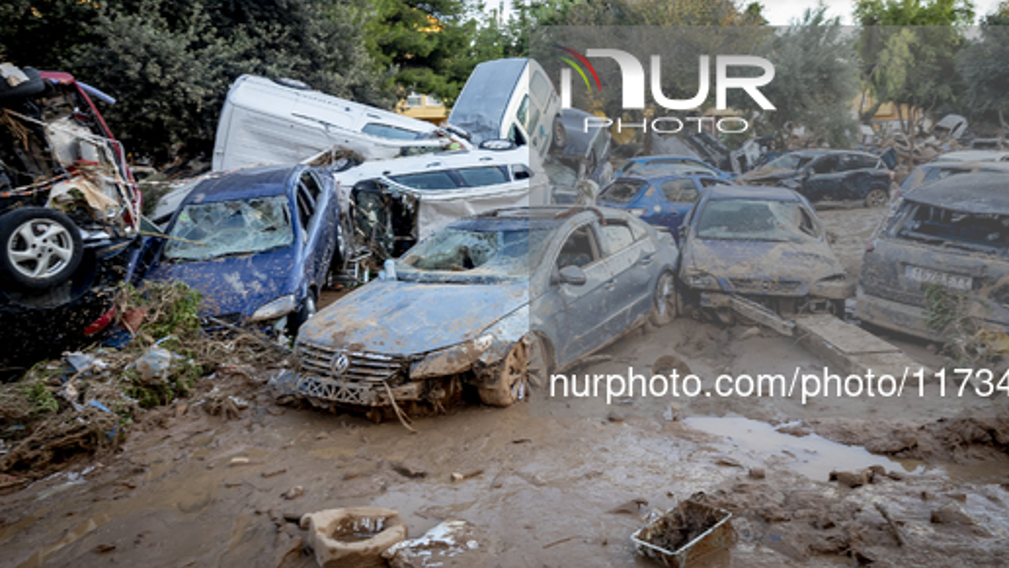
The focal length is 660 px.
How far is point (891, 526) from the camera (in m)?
3.299
